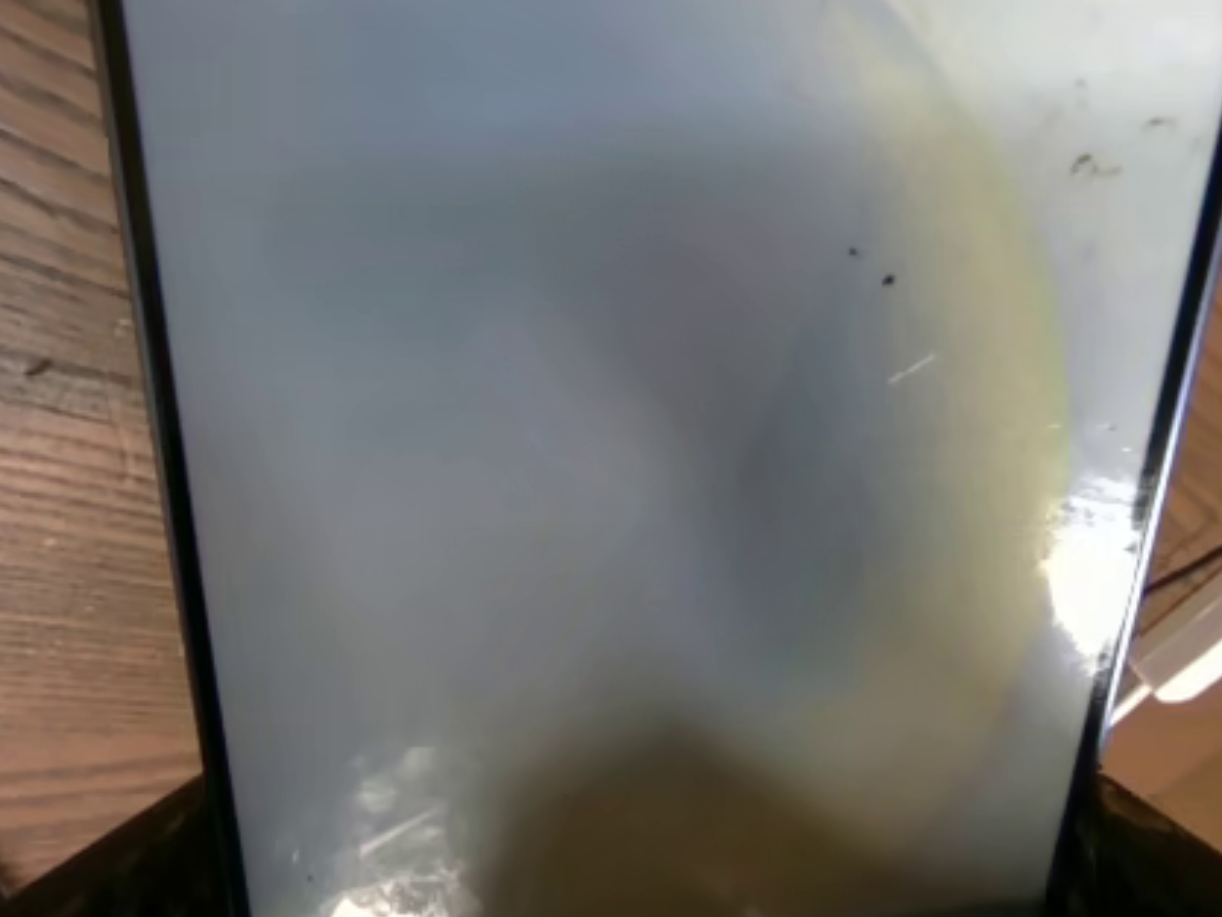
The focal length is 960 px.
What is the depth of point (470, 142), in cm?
6.0
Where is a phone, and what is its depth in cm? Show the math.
Pixel: (675, 259)
Edge pixels: (162, 476), (1164, 476)
Size in pixels = 1164 - 162 = 1002 px
Actual size: about 7.2 cm
Depth = focal length * actual size / size in pixels = 960 * 7.2 / 1002 = 6.9 cm
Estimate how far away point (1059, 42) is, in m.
0.06
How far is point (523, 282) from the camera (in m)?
0.06
